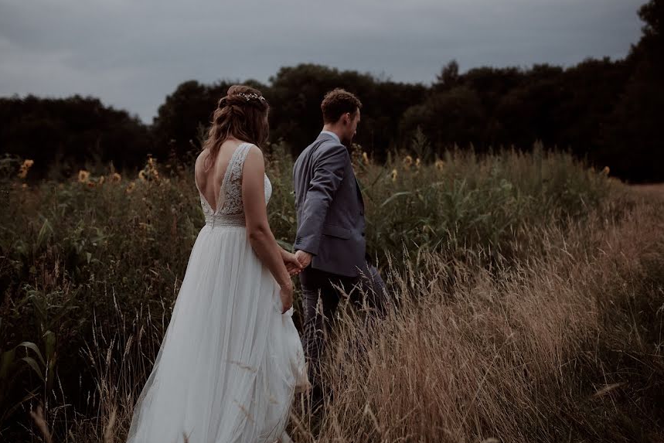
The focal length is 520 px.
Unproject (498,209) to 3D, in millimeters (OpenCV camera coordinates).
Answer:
(1704, -127, 5286)

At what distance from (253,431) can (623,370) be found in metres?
2.02

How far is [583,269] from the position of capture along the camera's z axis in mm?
3964

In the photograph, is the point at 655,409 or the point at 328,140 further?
the point at 328,140

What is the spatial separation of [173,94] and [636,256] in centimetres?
1805

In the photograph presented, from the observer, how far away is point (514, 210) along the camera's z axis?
5551 millimetres

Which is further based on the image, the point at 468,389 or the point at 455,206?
the point at 455,206

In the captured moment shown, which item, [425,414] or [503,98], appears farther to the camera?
[503,98]

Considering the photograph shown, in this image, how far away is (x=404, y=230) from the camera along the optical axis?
179 inches

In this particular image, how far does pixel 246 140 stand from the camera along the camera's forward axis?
96.1 inches

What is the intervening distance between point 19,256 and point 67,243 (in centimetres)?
30

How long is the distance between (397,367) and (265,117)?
1350 millimetres

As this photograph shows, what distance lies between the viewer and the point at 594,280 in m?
3.84

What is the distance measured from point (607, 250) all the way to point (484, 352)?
2730 mm

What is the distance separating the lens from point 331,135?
324 centimetres

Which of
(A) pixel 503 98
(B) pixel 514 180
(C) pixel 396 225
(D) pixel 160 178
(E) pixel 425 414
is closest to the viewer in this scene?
(E) pixel 425 414

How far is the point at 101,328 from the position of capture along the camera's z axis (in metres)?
3.08

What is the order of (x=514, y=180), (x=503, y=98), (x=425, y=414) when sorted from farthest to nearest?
(x=503, y=98) > (x=514, y=180) > (x=425, y=414)

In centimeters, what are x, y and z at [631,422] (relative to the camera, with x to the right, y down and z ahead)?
(136, 91, 234)

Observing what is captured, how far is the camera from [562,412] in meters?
2.49

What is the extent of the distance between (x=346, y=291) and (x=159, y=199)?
248cm

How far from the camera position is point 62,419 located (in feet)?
8.97

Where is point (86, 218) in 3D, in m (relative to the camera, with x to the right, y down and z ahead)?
(-2.29, -0.03, 4.82)
